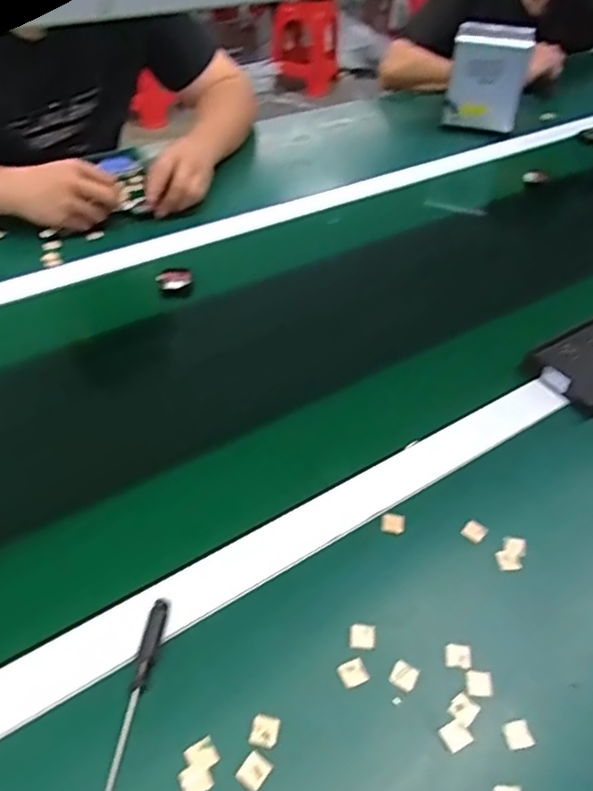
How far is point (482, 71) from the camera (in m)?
1.04
